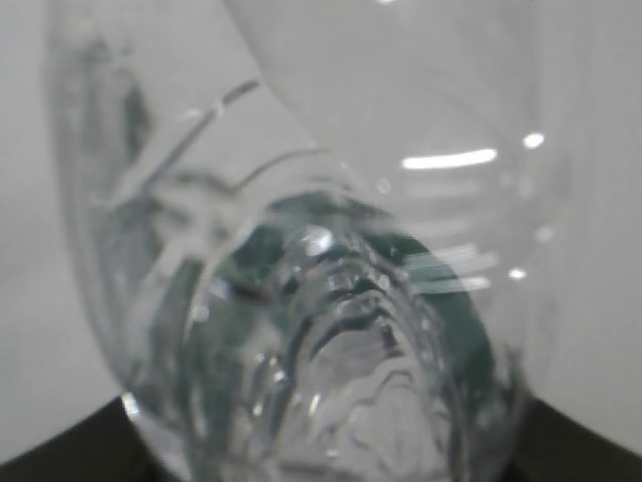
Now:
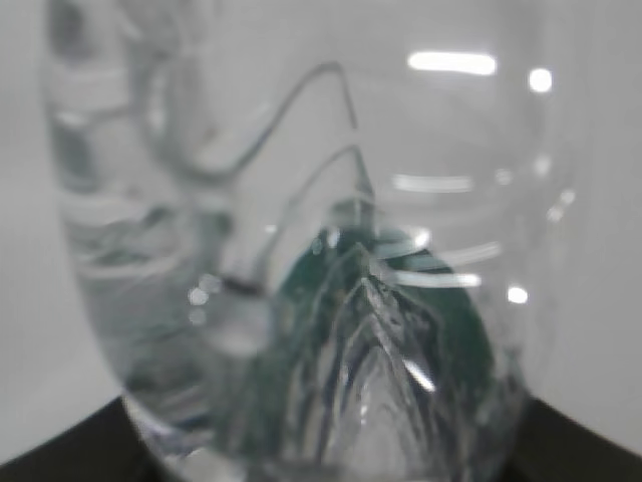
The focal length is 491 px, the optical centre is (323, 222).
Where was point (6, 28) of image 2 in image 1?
[18, 139]
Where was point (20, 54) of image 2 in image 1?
[38, 156]
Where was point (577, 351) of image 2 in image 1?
out of view
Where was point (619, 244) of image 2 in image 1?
out of view
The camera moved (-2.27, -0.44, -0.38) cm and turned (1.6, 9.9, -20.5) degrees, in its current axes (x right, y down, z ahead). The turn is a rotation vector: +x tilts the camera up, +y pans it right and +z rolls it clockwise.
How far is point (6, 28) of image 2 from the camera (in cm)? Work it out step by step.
Match in image 1: (18, 139)
Lens distortion: small
With the camera's turn undone = (18, 139) rotated by (-1.6, -9.9, 20.5) degrees = (-55, 13)
Disparity in x = -55 - 6 = -61 px
Pixels from centre = -55 - 323 = -378 px
Depth = (focal length * move right - pixels from centre * move ahead) / disparity = (491 * (-2.27) - (-378) * (-0.38)) / (-61) = (-1114.57 - 143.64) / (-61) = -1258.21 / (-61) = 20.6 cm
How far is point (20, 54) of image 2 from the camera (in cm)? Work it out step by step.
Match in image 1: (38, 156)
Lens distortion: small
With the camera's turn undone = (38, 156) rotated by (-1.6, -9.9, 20.5) degrees = (-39, 40)
Disparity in x = -39 - 20 = -59 px
Pixels from centre = -39 - 323 = -362 px
Depth = (focal length * move right - pixels from centre * move ahead) / disparity = (491 * (-2.27) - (-362) * (-0.38)) / (-59) = (-1114.57 - 137.56) / (-59) = -1252.13 / (-59) = 21.2 cm
